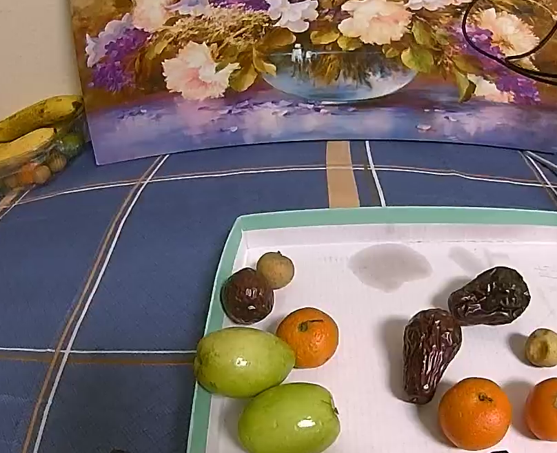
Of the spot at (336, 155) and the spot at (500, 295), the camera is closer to the spot at (500, 295).
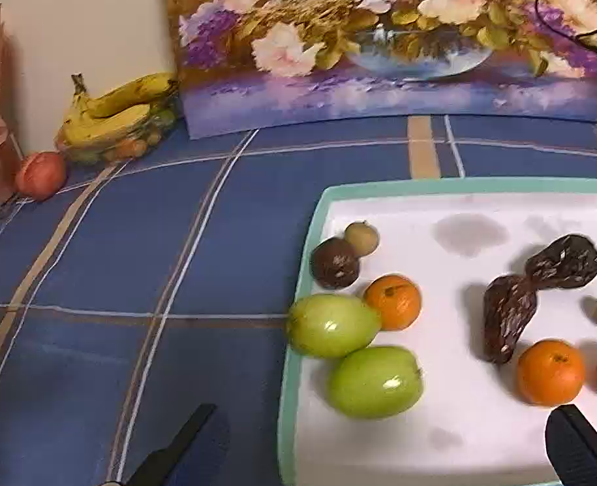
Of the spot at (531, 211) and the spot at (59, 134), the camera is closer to the spot at (531, 211).
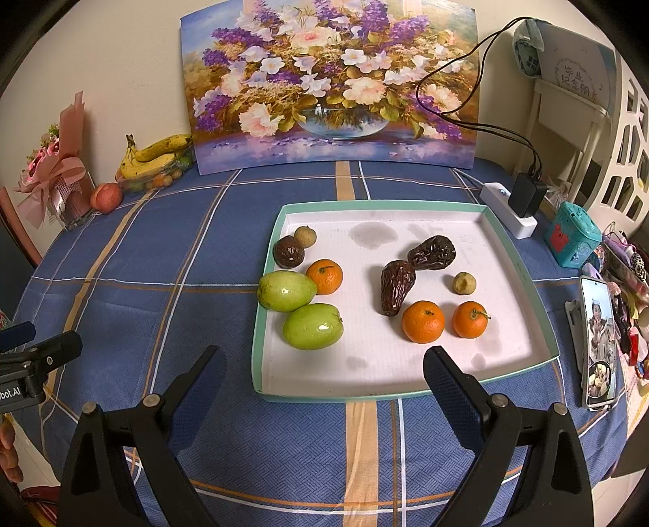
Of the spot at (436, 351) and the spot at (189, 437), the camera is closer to the spot at (189, 437).
